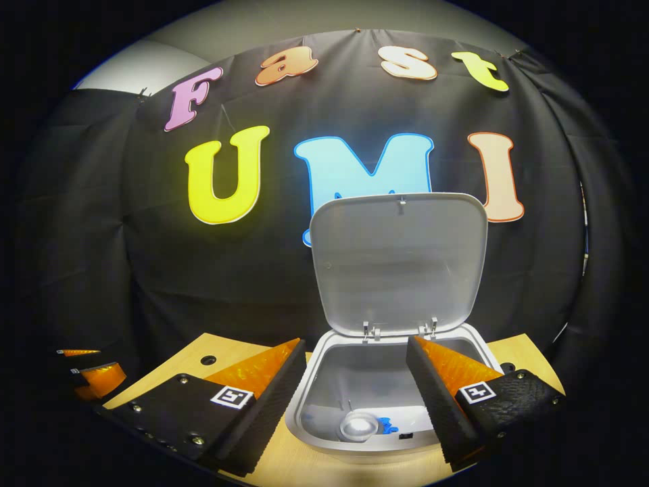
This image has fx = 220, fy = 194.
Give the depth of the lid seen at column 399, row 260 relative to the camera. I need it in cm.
22.6 cm
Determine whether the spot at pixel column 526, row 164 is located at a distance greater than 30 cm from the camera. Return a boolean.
true
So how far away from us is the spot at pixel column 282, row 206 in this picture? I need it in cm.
52.4 cm
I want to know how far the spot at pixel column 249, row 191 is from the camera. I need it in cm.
52.8 cm
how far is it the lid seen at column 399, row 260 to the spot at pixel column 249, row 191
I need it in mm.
447 mm
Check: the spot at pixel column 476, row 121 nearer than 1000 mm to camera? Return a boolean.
true
